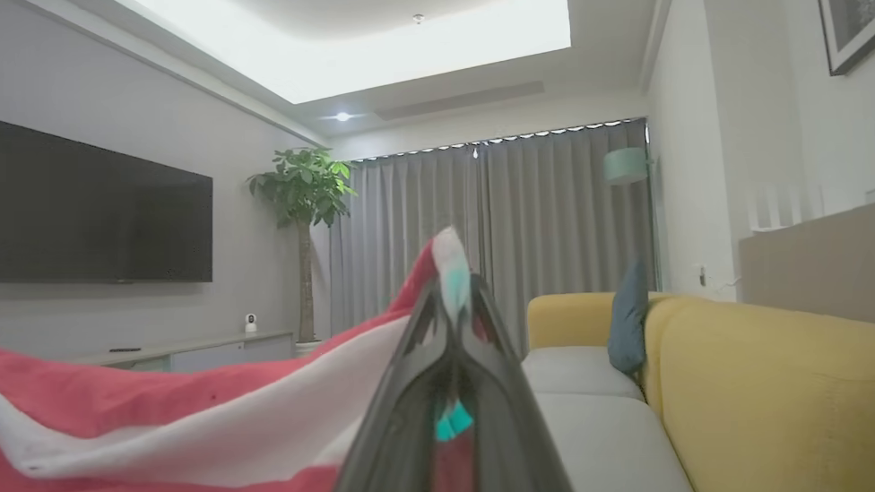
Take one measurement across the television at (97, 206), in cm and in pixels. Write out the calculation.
Real size ~ 72.5 cm
Edge pixels: (96, 282), (99, 148)
Size in pixels = sqrt((99 - 96)**2 + (282 - 148)**2) = 134 px
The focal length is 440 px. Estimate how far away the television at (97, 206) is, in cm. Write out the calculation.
Distance = focal length * real size / size in pixels = 440 * 72.5 / 134 = 238.1 cm
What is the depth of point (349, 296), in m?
4.370
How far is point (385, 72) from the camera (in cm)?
334.2
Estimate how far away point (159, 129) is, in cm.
277.1
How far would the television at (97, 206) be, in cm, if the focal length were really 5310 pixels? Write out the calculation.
Distance = focal length * real size / size in pixels = 5310 * 72.5 / 134 = 2872.9 cm
